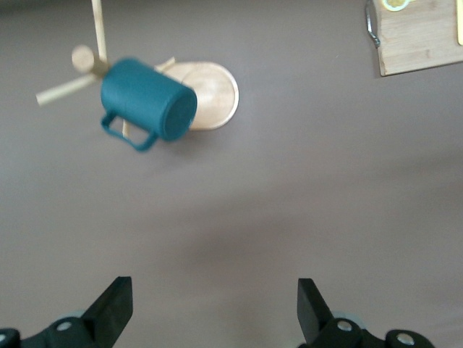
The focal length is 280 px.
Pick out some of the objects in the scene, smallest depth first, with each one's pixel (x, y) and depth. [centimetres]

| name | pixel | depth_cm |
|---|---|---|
| teal mug | [132, 90] | 32.9 |
| wooden cutting board | [424, 34] | 57.4 |

